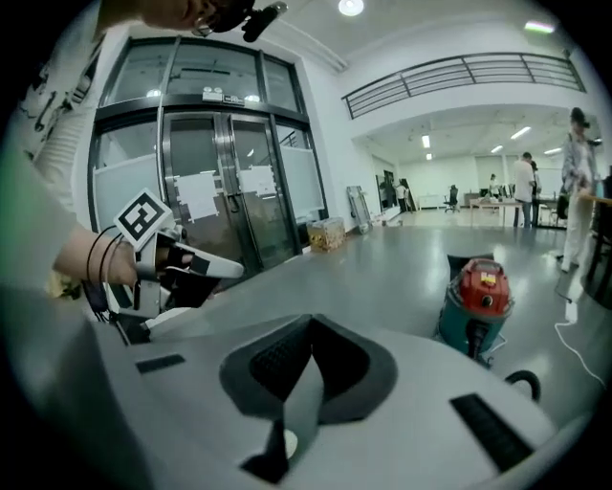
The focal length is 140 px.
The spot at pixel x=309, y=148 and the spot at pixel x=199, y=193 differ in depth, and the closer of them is the spot at pixel x=199, y=193.
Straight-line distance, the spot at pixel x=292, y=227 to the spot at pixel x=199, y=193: 1.47 meters.
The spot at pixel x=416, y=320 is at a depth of 0.74 meters.
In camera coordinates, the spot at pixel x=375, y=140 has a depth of 3.98 meters.
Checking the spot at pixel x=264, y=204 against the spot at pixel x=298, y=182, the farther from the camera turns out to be the spot at pixel x=298, y=182.
